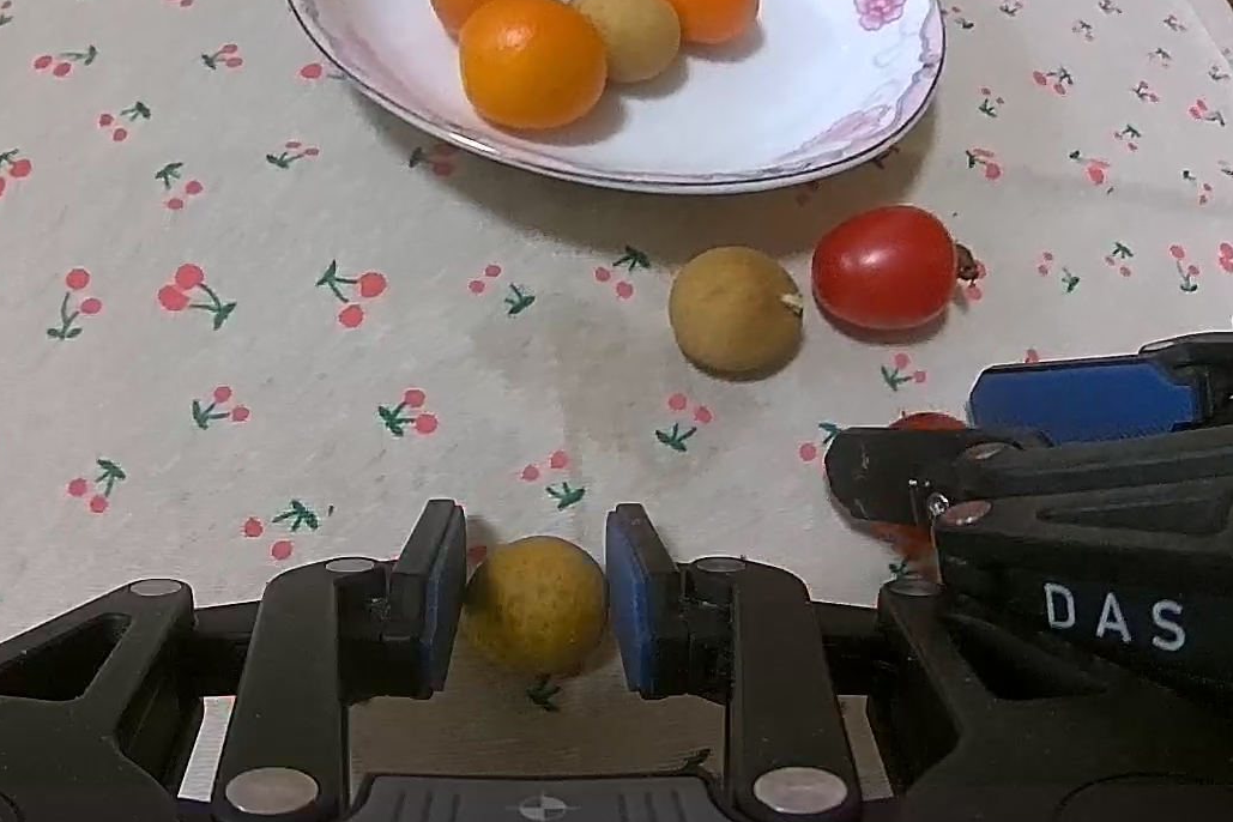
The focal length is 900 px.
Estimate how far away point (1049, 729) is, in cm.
6.2
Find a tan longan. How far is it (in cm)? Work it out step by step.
Pixel: (536, 604)
Endpoints: (476, 568), (601, 646)
Size in pixels = sqrt((601 - 476)**2 + (646 - 568)**2) = 147 px
Real size ~ 2.5 cm
Depth = focal length * real size / size in pixels = 900 * 2.5 / 147 = 15.3 cm
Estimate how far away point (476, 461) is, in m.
0.187
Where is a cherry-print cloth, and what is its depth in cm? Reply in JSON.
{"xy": [6, 254], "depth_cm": 19.3}
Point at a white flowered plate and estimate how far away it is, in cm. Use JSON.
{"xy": [833, 110], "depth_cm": 23.0}
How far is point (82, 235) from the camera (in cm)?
19.9
